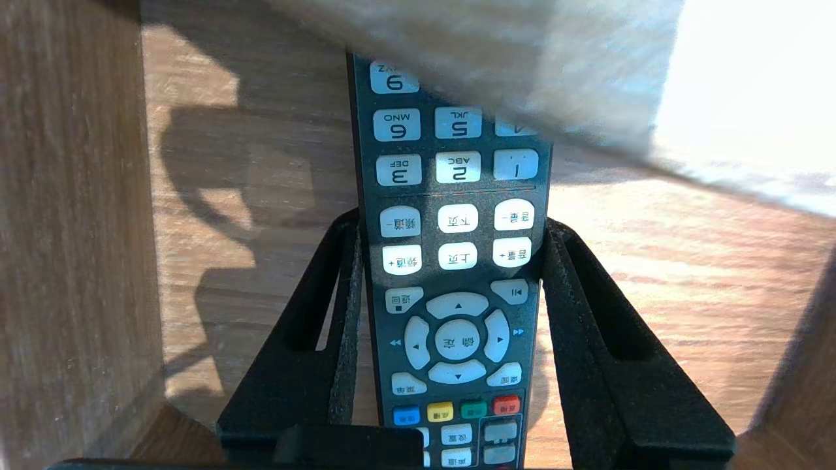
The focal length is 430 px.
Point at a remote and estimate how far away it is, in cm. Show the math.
Location: (458, 307)
Edge pixels: (366, 266), (540, 252)
Size in the image = sqrt((540 - 366)^2 + (266 - 252)^2) = 175 px
Physical size ≈ 5.0 cm
Depth = focal length * physical size / size in the image = 430 * 5.0 / 175 = 12.3 cm
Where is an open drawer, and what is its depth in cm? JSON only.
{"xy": [64, 260], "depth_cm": 9.6}
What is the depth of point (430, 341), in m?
0.127
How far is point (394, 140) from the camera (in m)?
0.110
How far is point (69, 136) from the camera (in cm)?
9.4
